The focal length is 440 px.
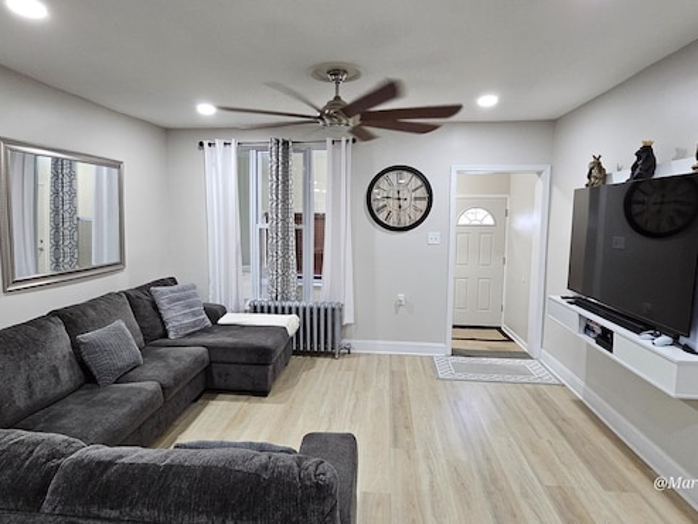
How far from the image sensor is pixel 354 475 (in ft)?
5.42

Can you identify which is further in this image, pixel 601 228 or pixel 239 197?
pixel 239 197

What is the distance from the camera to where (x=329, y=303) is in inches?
189

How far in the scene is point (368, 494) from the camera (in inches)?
97.6

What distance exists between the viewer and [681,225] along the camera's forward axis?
2.38 metres

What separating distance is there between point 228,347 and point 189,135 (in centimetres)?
264

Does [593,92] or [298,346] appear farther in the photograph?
[298,346]

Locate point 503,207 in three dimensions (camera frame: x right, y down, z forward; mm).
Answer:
(2130, -756, 6271)

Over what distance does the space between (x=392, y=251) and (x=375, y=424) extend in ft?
6.78

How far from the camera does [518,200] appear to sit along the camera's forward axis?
5747 mm

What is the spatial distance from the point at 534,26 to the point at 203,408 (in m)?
3.40

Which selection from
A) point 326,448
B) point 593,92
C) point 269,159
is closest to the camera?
point 326,448

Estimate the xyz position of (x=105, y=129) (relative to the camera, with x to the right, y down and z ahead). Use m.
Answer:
(-2.23, -1.21, 3.91)

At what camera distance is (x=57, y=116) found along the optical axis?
10.9 ft

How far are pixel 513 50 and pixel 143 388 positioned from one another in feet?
10.0

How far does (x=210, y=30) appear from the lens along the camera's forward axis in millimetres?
2315

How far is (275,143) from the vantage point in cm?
468

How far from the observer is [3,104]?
2.82 meters

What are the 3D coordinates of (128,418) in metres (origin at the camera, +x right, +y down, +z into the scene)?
(-1.26, 0.89, 2.45)

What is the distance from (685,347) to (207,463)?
2418mm

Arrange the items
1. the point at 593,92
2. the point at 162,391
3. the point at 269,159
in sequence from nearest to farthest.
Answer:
the point at 162,391, the point at 593,92, the point at 269,159

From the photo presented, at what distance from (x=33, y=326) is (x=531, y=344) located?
15.3ft

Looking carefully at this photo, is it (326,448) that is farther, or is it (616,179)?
(616,179)
